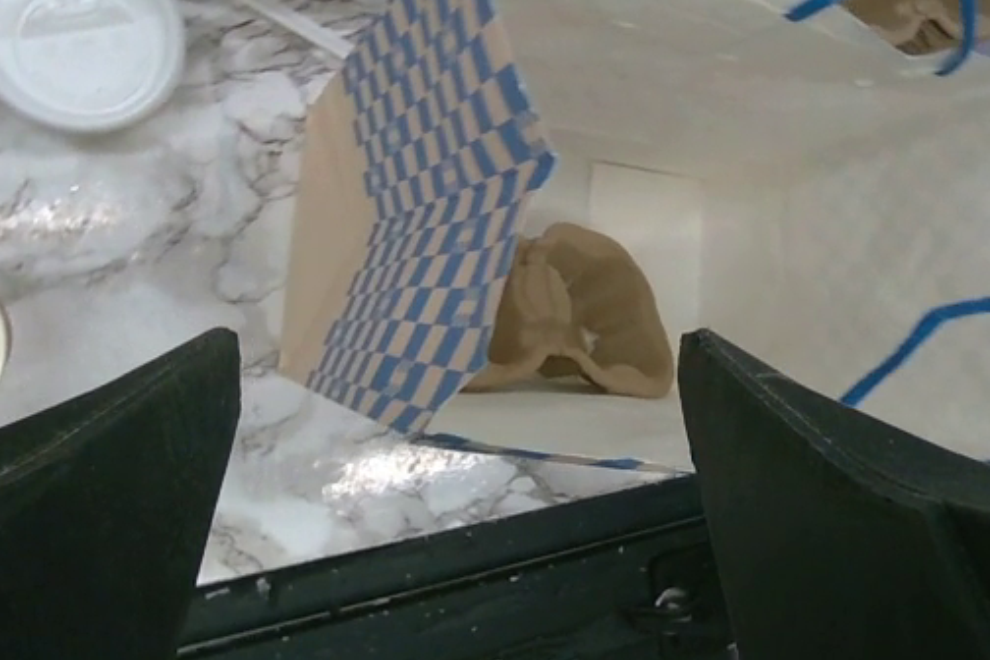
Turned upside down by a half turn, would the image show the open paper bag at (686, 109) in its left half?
yes

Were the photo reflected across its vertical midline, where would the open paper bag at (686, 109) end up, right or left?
left

